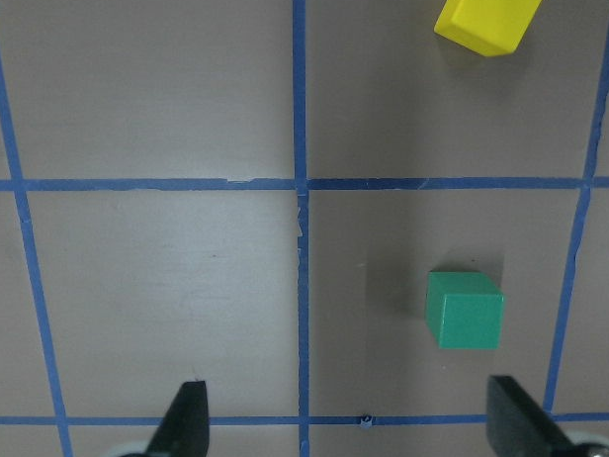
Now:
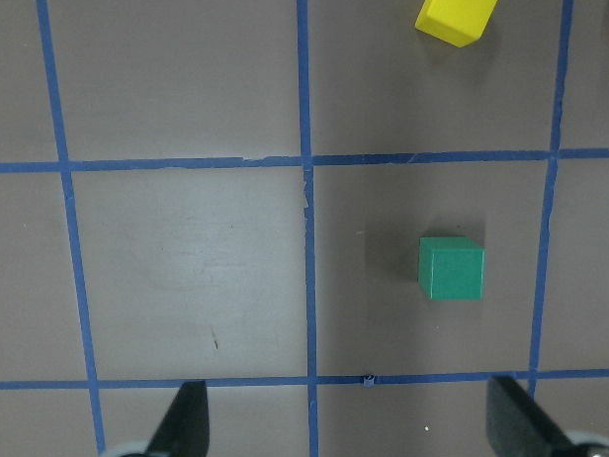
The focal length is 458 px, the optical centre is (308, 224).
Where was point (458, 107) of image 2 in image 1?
[480, 126]
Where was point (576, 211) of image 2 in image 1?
[608, 246]
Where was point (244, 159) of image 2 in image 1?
[228, 181]
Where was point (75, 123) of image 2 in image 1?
[29, 135]
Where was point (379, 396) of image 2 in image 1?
[376, 437]
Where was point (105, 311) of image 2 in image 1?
[72, 345]
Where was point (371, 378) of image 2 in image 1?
[369, 419]
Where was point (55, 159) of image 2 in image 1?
[7, 177]
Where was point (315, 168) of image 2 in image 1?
[311, 193]
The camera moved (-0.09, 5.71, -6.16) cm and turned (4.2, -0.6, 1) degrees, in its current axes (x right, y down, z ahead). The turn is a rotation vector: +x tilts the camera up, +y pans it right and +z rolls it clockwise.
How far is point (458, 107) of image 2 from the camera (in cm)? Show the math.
Same point in image 1: (480, 126)
Lens distortion: small
With the camera's turn undone = (480, 126) rotated by (-4.2, 0.6, -1) degrees = (482, 157)
Disparity in y = 157 - 107 = 50 px
Pixels from centre = 157 - 224 = -67 px
Depth = (focal length * move down - pixels from centre * move ahead) / disparity = (458 * 5.71 - (-67) * (-6.16)) / 50 = (2615.18 - 412.72) / 50 = 2202.46 / 50 = 44.0 cm
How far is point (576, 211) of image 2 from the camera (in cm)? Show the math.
Same point in image 1: (608, 246)
Lens distortion: small
With the camera's turn undone = (608, 246) rotated by (-4.2, 0.6, -1) degrees = (617, 275)
Disparity in y = 275 - 211 = 64 px
Pixels from centre = 275 - 224 = 51 px
Depth = (focal length * move down - pixels from centre * move ahead) / disparity = (458 * 5.71 - 51 * (-6.16)) / 64 = (2615.18 - (-314.16)) / 64 = 2929.34 / 64 = 45.8 cm
